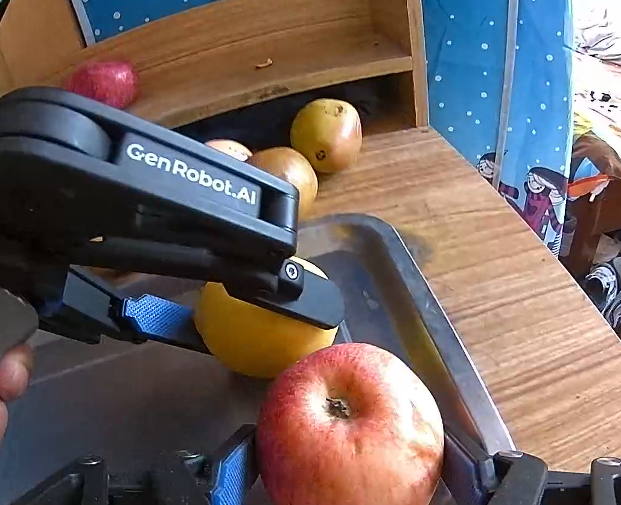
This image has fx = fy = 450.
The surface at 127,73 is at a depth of 36.3 cm.
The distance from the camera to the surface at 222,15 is 39.1 cm.
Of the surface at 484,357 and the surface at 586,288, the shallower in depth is the surface at 484,357.
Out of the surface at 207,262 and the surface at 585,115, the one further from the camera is the surface at 585,115.
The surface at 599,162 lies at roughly 89.2 cm from the camera.
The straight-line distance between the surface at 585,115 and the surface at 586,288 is 47.8 cm.
